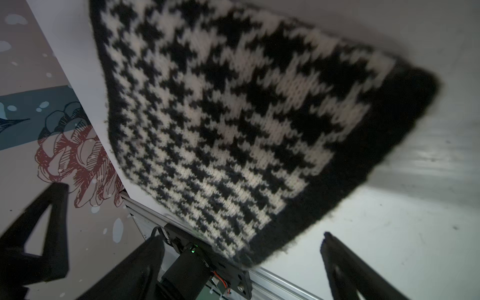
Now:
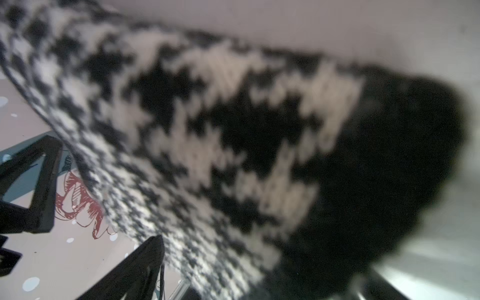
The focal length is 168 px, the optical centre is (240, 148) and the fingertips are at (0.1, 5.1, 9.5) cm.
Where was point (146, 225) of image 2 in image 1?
[180, 172]
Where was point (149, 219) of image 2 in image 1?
[189, 164]
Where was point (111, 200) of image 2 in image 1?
[144, 150]
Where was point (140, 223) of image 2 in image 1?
[173, 171]
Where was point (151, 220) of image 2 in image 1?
[190, 166]
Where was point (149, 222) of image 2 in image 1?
[185, 169]
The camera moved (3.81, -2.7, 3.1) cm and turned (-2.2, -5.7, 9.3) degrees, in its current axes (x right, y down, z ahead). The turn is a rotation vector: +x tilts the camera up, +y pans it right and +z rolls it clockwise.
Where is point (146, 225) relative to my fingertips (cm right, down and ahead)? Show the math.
Match in image 1: (180, 172)
Lens distortion: small
Corrected for the turn = (180, 172) rotated by (2.2, 5.7, -9.3) degrees = (202, 173)
Disparity in x = 202 − 146 = 56 px
Pixels from centre = 202 − 240 = -38 px
Depth = (focal length × move right − pixels from centre × move ahead) / disparity = (168 × 3.81 − (-38) × 3.1) / 56 = (640.08 − (-117.8)) / 56 = 757.88 / 56 = 13.5 cm
Right of the camera ≈ -7.5 cm
Down from the camera ≈ 5.8 cm
Offset = (right, down, depth) − fingertips = (-7.5, 5.8, 13.5) − (0.1, 5.1, 9.5) = (-7.6, 0.7, 4.0) cm
Is that point where the fingertips would close? no
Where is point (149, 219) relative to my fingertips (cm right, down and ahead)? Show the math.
Match in image 1: (189, 164)
Lens distortion: small
Corrected for the turn = (189, 164) rotated by (2.2, 5.7, -9.3) degrees = (209, 164)
Disparity in x = 209 − 149 = 60 px
Pixels from centre = 209 − 240 = -31 px
Depth = (focal length × move right − pixels from centre × move ahead) / disparity = (168 × 3.81 − (-31) × 3.1) / 60 = (640.08 − (-96.1)) / 60 = 736.18 / 60 = 12.3 cm
Right of the camera ≈ -6.6 cm
Down from the camera ≈ 4.8 cm
Offset = (right, down, depth) − fingertips = (-6.6, 4.8, 12.3) − (0.1, 5.1, 9.5) = (-6.7, -0.3, 2.8) cm
Is that point where the fingertips would close? no
